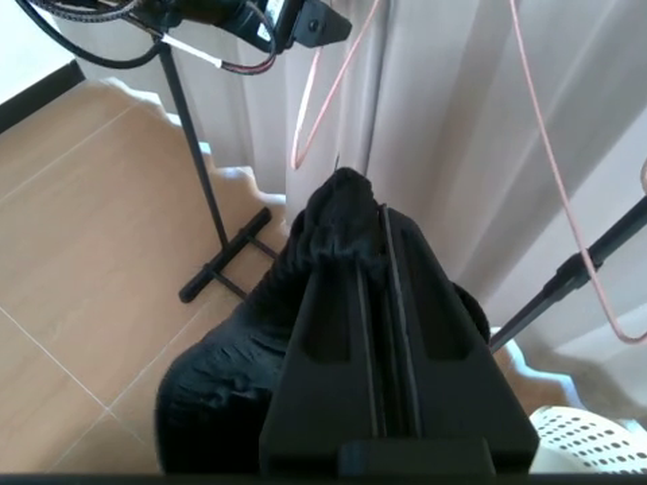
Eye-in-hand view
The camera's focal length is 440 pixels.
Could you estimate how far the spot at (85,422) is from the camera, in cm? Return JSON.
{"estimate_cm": 116.8}
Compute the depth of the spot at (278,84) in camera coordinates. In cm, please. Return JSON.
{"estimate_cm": 103.3}
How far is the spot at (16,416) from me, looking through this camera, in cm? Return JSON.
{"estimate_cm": 116.7}
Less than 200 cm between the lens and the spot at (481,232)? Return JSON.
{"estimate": true}
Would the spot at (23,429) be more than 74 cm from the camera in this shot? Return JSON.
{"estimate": true}
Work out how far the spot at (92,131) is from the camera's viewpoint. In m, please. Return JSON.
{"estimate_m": 1.689}
